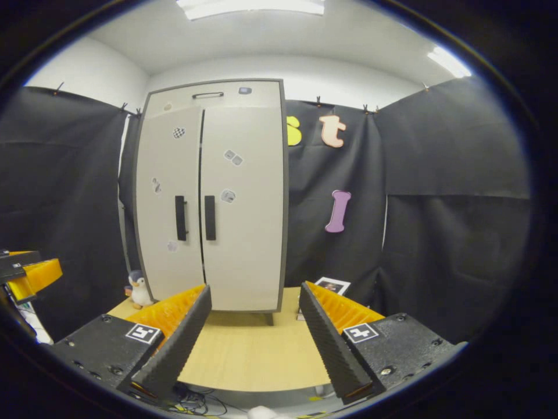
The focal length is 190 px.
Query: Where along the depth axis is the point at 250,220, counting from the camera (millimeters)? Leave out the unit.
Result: 531
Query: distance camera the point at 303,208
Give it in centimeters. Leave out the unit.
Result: 115.2
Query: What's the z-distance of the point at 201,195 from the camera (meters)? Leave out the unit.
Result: 0.482
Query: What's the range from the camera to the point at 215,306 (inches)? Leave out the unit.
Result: 20.7
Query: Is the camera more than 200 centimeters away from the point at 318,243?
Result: no
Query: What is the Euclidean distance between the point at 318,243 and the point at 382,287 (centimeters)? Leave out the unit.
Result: 63.8
